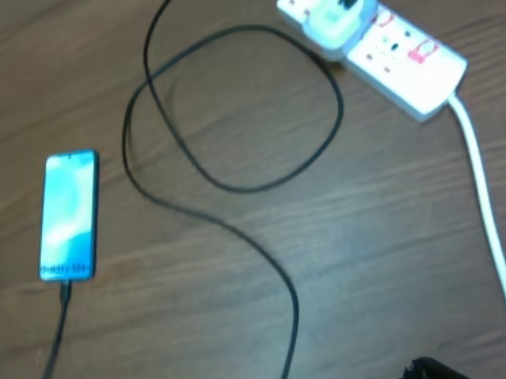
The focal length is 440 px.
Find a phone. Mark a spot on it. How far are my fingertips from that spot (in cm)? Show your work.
Where the fingertips would meet: at (193, 378), depth ≈ 9.5 cm
Phone: at (69, 207), depth ≈ 53.6 cm
Forward = object depth - fingertip depth = 53.6 - 9.5 = 44.1 cm
Right of the fingertips ≈ -15.1 cm
Down from the fingertips ≈ -4.6 cm
Total distance = sqrt(forward^2 + right^2 + down^2) = sqrt(44.1^2 + (-15.1)^2 + (-4.6)^2) = 46.8 cm
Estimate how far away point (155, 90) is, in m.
0.538
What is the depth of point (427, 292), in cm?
40.1
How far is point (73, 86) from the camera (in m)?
0.581
